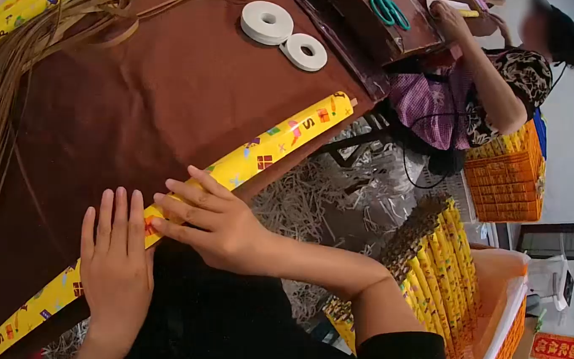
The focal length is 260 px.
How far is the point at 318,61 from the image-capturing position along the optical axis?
389mm

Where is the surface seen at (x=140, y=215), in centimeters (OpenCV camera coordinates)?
(-14.9, 3.4, 23.3)

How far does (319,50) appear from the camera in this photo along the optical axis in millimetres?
393

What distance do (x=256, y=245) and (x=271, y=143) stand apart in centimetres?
12.5

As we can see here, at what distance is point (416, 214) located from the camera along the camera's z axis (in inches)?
35.19

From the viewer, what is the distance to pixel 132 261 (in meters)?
0.21

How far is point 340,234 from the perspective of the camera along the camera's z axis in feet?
4.11

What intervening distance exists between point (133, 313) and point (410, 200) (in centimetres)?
165.2

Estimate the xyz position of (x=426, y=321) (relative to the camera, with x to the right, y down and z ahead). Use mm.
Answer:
(470, 429, 650)

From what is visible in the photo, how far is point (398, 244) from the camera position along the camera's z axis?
2.618 feet

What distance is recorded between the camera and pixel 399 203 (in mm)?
1513

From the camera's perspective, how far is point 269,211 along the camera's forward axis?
43.66 inches

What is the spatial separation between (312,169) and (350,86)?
2.724ft

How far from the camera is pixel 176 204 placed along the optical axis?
24.6 centimetres

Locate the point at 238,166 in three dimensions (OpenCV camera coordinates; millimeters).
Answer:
(-56, -16, 292)
